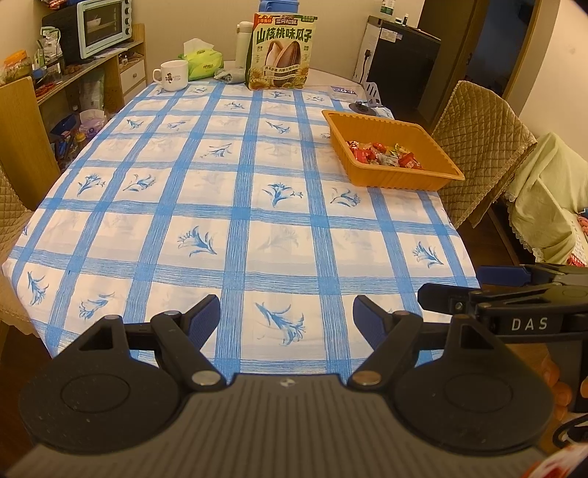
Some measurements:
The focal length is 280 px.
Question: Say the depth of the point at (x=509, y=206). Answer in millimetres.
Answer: 1557 mm.

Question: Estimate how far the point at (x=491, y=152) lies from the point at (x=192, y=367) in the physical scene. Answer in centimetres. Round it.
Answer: 104 cm.

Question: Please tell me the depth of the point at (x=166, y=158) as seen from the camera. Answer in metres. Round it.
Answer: 0.48 m.

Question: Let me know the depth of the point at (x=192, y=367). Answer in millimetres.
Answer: 63 mm.

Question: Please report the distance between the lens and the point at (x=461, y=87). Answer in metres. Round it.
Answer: 0.83 m.

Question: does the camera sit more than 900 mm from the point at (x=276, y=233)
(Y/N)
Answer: N.

